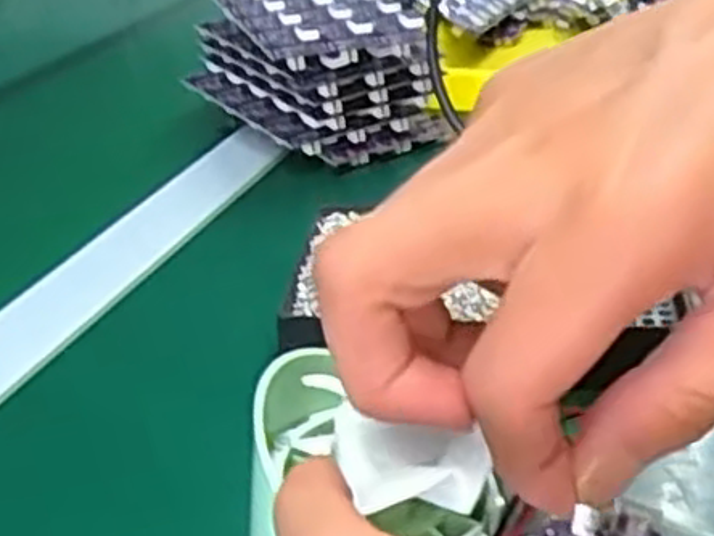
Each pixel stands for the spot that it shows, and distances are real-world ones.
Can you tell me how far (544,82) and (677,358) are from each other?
66 millimetres

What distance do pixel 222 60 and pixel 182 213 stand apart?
125mm

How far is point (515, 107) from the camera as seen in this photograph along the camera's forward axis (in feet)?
0.75

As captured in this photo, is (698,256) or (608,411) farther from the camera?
(608,411)

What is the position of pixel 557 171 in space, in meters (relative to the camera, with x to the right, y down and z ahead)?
(0.040, -0.019, 0.208)

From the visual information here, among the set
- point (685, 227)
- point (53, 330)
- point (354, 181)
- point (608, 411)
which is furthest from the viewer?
point (354, 181)

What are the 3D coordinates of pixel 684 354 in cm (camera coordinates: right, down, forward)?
(6.8, 1.8, 22.0)

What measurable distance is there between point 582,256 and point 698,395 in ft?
0.14

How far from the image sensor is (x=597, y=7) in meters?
0.68

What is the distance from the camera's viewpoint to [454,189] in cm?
21.4

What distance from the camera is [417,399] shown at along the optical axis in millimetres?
220

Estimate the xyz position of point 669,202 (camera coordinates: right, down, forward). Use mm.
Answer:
(58, -12, 195)

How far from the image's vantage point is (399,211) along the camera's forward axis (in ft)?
0.70

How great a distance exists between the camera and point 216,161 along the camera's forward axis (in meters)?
0.53

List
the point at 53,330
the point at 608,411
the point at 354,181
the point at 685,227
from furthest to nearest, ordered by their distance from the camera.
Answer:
1. the point at 354,181
2. the point at 53,330
3. the point at 608,411
4. the point at 685,227

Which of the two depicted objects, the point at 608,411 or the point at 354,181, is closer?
the point at 608,411

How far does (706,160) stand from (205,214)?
31.8 cm

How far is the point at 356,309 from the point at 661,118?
0.07 m

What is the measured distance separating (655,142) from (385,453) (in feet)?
0.30

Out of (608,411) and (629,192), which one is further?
(608,411)

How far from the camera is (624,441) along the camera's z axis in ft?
0.73

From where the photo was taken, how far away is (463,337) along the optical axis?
24.5 centimetres

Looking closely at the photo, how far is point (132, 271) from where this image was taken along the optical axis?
442mm
